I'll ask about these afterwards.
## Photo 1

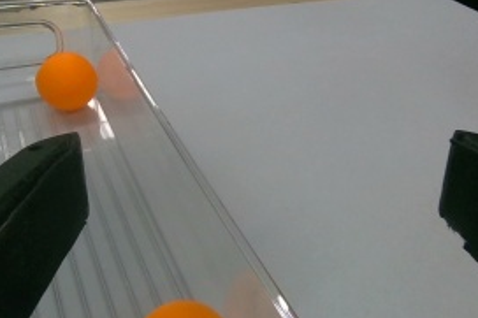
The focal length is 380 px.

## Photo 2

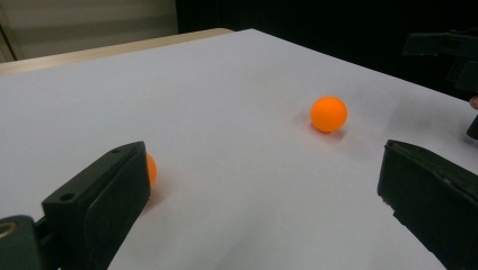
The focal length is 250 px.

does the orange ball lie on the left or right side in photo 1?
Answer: left
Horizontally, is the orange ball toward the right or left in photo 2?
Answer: right
